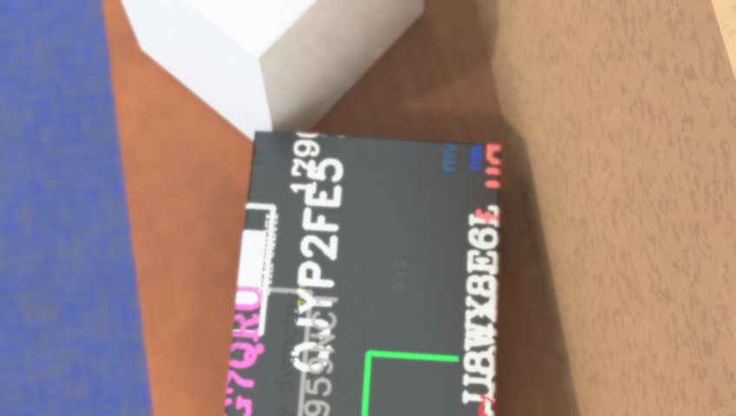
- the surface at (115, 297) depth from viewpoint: 41.5 inches
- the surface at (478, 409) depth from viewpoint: 11.3 inches
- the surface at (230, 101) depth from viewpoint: 12.8 inches
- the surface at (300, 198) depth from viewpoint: 12.0 inches
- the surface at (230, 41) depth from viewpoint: 11.0 inches
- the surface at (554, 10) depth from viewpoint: 10.3 inches
